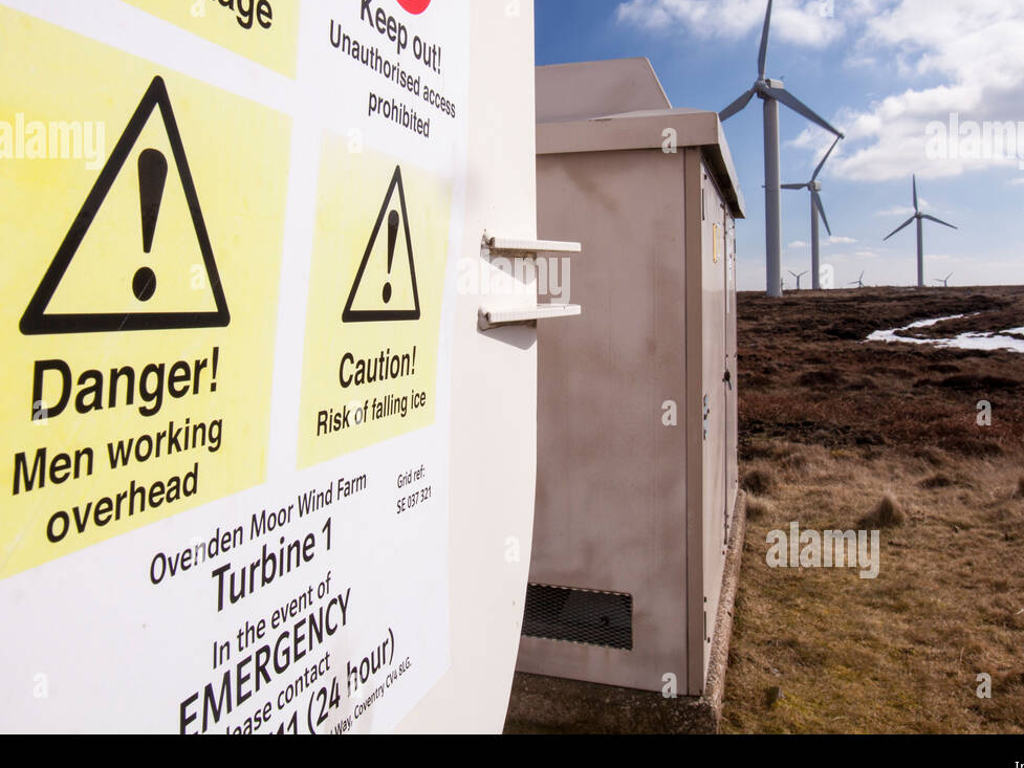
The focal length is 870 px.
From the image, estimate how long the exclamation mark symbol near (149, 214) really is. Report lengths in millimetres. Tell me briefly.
About 74 millimetres, I think.
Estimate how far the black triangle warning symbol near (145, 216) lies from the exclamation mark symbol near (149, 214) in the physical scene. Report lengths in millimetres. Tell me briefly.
The distance is about 3 millimetres.
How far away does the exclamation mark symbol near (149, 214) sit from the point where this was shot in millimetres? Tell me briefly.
Roughly 416 millimetres.
